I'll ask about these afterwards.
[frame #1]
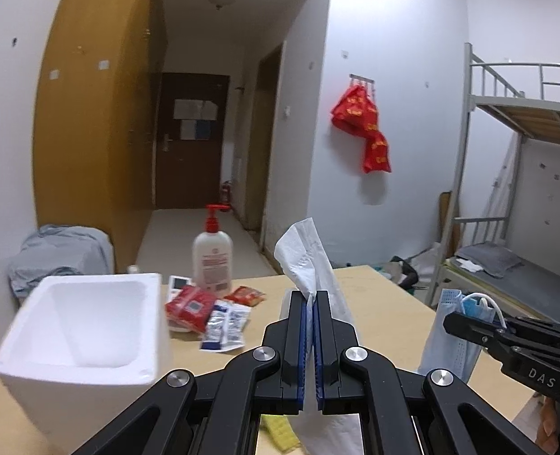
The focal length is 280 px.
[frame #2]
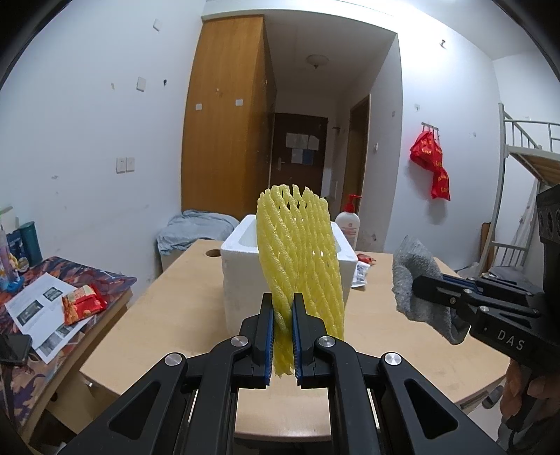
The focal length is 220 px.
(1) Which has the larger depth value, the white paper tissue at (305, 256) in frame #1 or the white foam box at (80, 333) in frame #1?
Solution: the white foam box
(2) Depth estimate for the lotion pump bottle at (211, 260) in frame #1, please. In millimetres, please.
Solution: approximately 536 mm
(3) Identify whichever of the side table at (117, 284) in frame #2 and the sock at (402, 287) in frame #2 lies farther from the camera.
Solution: the side table
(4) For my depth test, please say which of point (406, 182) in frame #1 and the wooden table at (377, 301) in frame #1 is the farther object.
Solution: point (406, 182) in frame #1
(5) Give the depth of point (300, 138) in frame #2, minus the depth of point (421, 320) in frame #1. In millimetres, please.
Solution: 3356 mm
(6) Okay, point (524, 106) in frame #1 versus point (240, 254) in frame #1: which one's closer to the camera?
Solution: point (524, 106) in frame #1
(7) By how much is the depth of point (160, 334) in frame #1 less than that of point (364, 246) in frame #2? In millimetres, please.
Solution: 2022 mm
